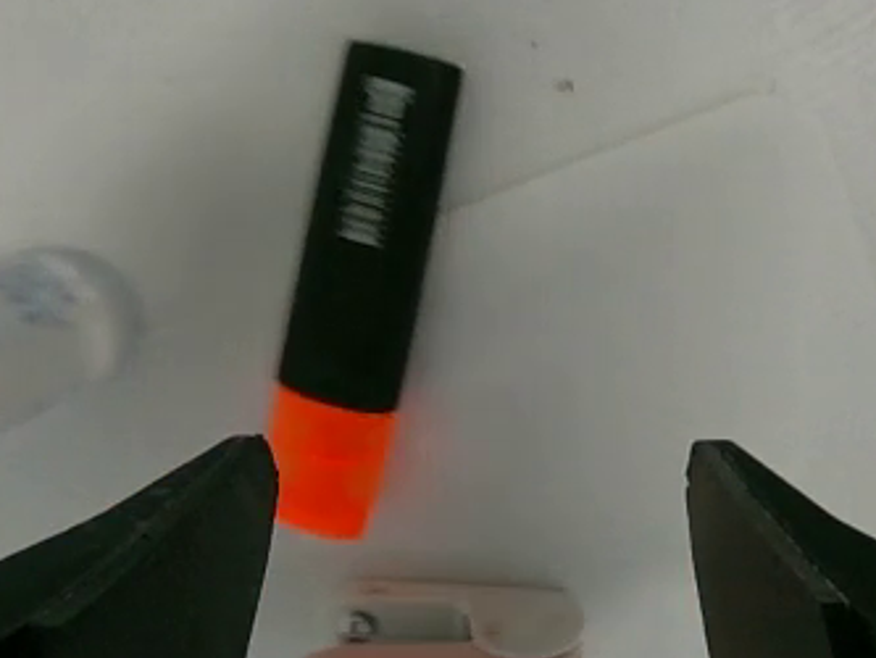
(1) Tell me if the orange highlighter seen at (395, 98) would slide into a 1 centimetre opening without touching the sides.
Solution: No.
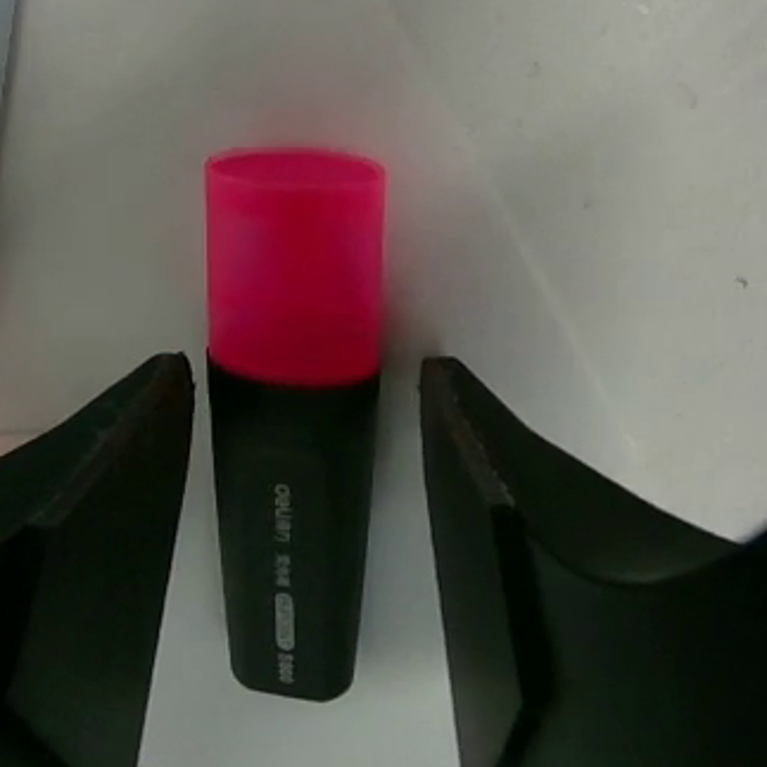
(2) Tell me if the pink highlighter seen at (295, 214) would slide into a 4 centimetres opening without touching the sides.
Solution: Yes.
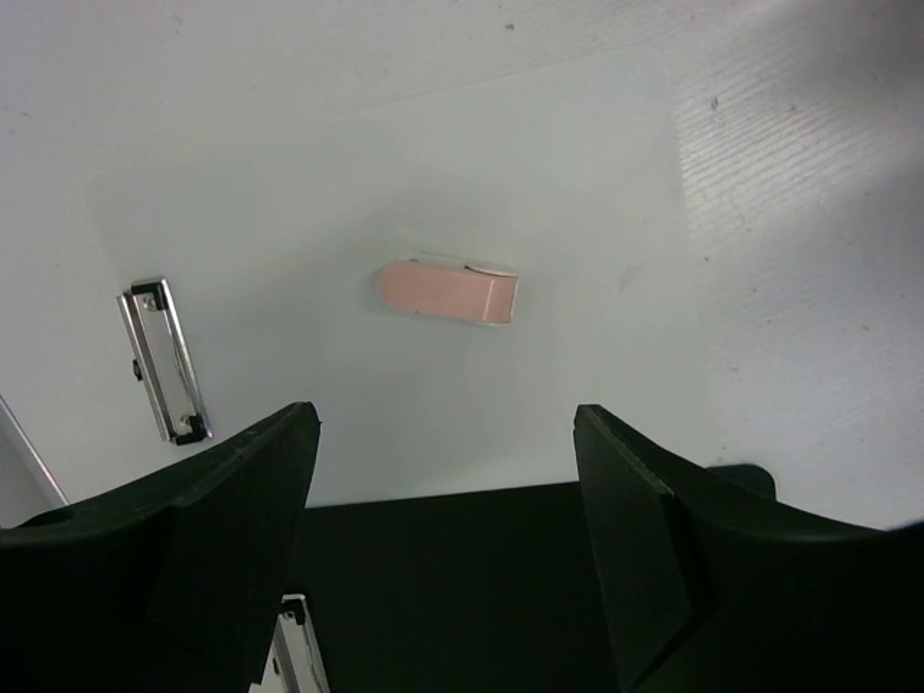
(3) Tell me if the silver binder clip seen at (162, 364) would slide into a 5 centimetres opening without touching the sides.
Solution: Yes.
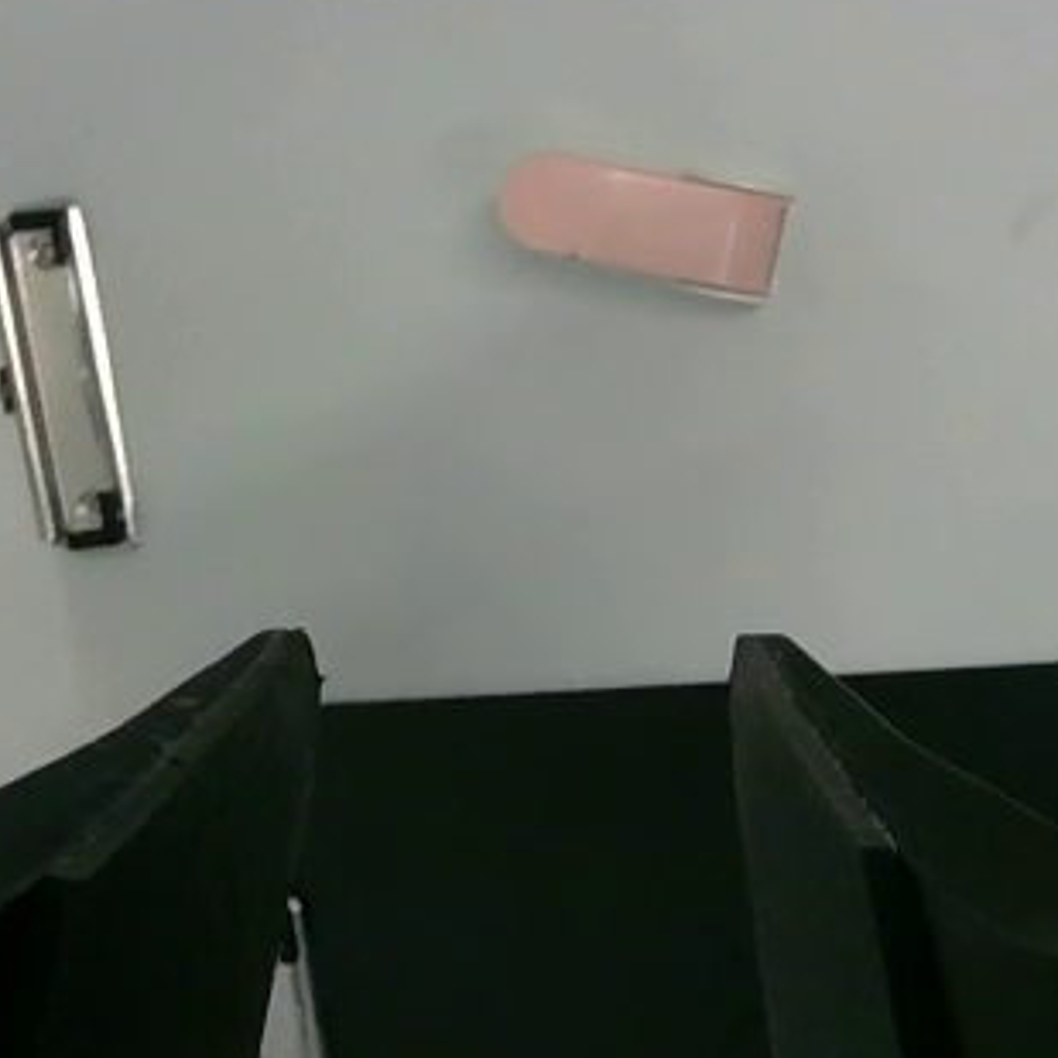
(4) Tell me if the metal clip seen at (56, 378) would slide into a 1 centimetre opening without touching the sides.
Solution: No.
